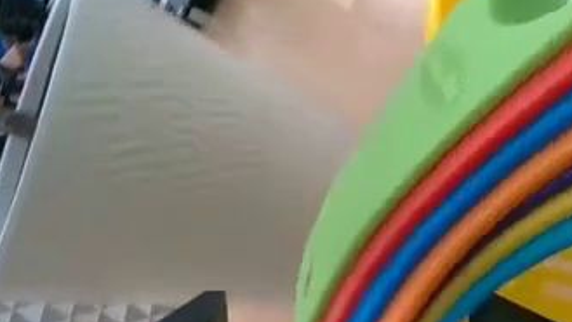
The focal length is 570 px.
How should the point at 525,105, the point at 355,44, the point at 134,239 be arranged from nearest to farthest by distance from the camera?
1. the point at 525,105
2. the point at 134,239
3. the point at 355,44

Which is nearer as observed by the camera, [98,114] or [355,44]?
[98,114]

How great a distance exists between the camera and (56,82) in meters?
0.17

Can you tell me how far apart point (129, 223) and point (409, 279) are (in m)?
0.12

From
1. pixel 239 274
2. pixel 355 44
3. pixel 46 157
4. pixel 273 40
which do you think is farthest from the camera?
pixel 273 40

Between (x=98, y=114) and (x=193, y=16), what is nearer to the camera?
(x=98, y=114)

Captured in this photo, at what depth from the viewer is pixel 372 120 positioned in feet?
0.88

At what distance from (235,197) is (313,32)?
17.3 centimetres

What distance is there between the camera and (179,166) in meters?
0.19

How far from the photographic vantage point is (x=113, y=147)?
0.18m

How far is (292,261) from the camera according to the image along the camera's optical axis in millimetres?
230

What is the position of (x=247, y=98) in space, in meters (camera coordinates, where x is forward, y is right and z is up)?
(0.218, -0.014, 0.023)

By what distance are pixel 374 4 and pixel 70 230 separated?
0.642ft

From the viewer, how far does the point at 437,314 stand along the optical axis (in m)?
0.09

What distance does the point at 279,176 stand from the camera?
21.7 centimetres

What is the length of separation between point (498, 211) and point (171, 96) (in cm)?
13.5

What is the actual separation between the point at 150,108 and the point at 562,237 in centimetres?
13.9

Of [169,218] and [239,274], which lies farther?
[239,274]

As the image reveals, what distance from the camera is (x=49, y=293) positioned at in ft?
0.65

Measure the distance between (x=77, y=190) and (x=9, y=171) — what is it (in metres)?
0.12

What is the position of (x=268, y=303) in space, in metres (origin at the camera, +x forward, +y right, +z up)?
(0.256, -0.008, -0.066)

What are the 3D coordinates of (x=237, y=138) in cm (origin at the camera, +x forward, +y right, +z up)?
(20.7, -1.7, 0.8)

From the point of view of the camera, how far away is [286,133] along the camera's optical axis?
225 millimetres
